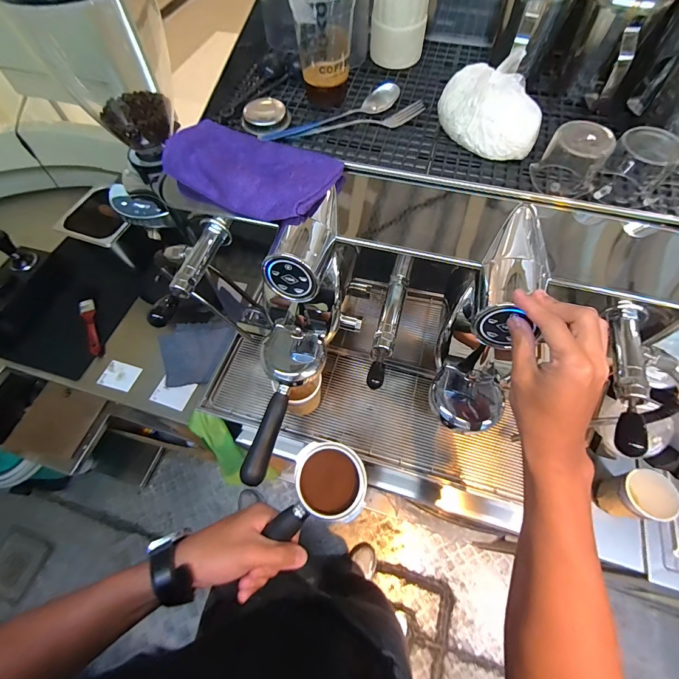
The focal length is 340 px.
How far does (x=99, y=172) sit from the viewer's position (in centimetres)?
111.6

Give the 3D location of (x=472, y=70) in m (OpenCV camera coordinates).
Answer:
(0.161, -0.325, 0.412)

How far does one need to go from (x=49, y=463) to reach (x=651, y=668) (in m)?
2.05

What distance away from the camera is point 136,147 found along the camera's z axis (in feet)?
2.06

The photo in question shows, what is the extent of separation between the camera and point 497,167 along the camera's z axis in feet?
1.38

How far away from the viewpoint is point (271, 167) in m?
0.42

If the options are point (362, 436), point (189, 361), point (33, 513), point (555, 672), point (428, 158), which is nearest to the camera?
point (555, 672)

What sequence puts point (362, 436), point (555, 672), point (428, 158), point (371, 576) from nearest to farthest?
point (555, 672) → point (428, 158) → point (362, 436) → point (371, 576)

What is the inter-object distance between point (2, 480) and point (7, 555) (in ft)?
1.42

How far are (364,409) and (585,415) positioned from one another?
372mm

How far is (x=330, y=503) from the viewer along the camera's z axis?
0.34 m

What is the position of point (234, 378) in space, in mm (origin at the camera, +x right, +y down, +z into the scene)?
(-202, 76, 658)

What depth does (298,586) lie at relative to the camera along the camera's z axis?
1.819 feet

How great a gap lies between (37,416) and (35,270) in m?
0.43

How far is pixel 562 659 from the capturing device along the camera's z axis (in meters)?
0.28

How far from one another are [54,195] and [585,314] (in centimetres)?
150.3

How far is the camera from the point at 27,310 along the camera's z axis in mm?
830

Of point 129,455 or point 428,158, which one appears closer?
point 428,158

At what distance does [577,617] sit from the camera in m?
0.28

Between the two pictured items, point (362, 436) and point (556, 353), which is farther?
point (362, 436)

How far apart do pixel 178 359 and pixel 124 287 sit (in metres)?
0.25

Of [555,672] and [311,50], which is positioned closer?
[555,672]

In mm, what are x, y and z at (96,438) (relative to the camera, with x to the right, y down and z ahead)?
(-796, 325, 1117)
